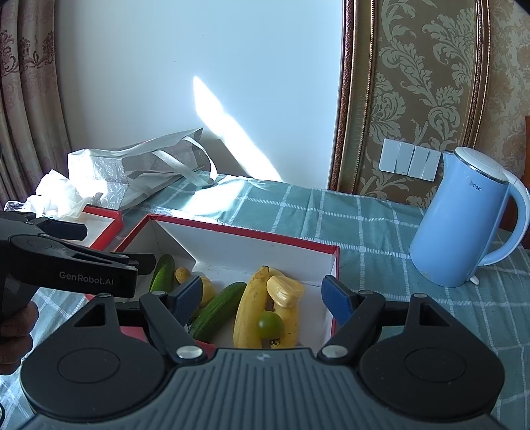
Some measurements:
What width must the gripper clear to close on the green tomato? Use inches. Tell me briefly. Answer: I'd estimate 1.2 inches.
Give me the range from the camera to the light blue kettle. Use inches. Tell me briefly. Answer: Somewhere near 12.0 inches.
Give the 3D distance separating the banana at (252,308) and the light blue kettle at (464,225). Use inches. Tell me briefly. Answer: It's about 14.1 inches.
